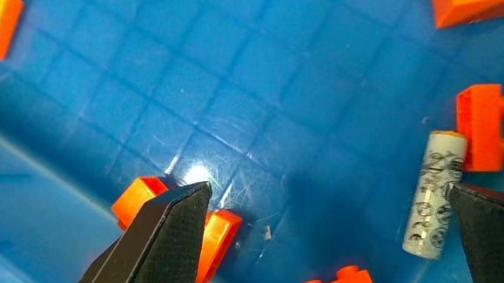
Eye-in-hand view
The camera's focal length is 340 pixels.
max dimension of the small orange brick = 3 centimeters
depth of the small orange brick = 12 centimeters
